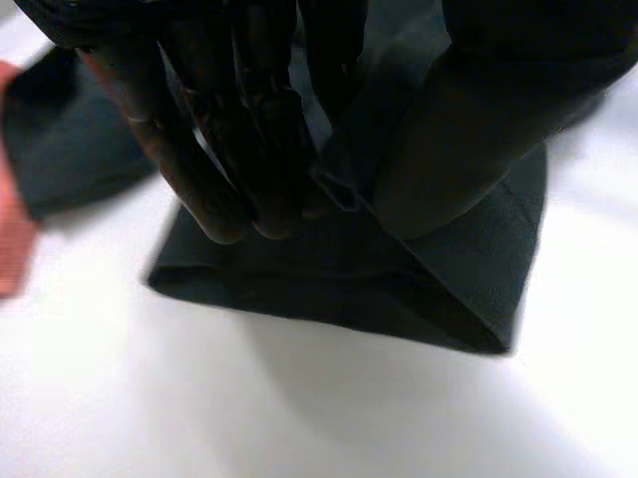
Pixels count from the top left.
Has the spot at pixel (12,221) got more than 0.2 metres of space between it and the camera?
yes
Give me the range from the camera to the spot at pixel (236,441). (Unit: m)
~0.160 metres
Give me the depth of the spot at pixel (5,199). (Unit: m)
~0.263 metres
The spot at pixel (353,370) and the spot at pixel (5,199): distance in m?
~0.262 metres
Depth to the spot at pixel (353,370), please. (Unit: m)
~0.162 metres
